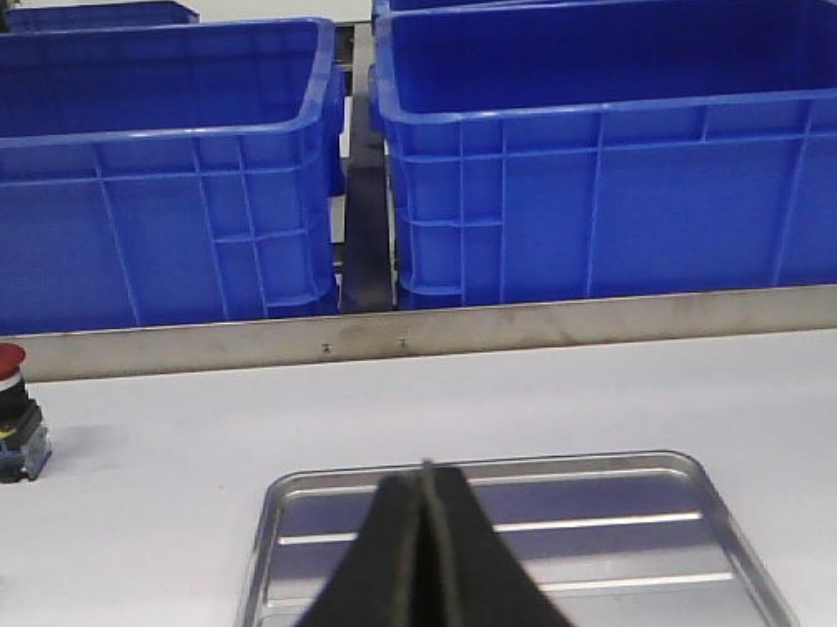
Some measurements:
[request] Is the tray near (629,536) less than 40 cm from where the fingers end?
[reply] Yes
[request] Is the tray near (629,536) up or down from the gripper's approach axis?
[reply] Down
